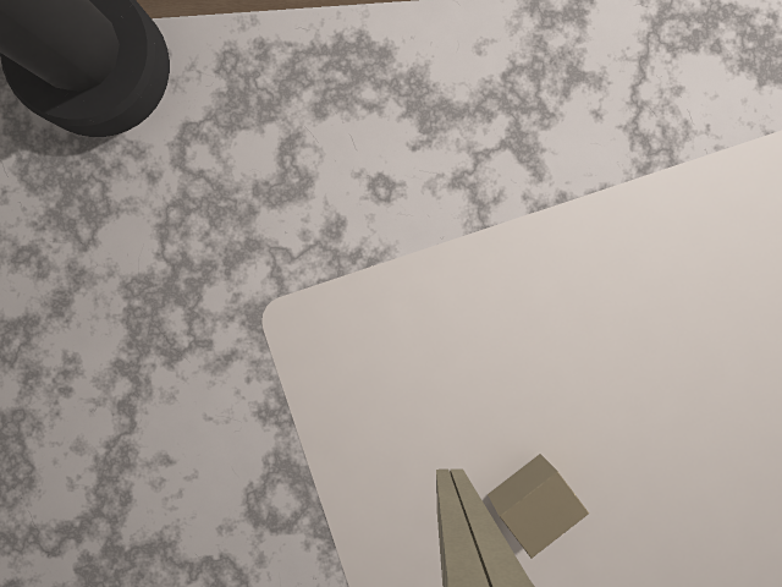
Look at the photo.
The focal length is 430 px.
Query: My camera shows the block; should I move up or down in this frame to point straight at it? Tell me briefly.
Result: Shift down.
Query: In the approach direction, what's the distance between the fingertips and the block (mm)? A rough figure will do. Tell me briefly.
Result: 98 mm more.
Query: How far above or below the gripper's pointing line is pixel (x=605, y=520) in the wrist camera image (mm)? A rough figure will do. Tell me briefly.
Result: A correction of 78 mm down.
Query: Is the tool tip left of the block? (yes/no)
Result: yes
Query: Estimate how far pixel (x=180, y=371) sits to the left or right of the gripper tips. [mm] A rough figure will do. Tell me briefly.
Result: Looks like 153 mm to the left.
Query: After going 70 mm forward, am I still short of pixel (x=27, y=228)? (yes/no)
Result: yes
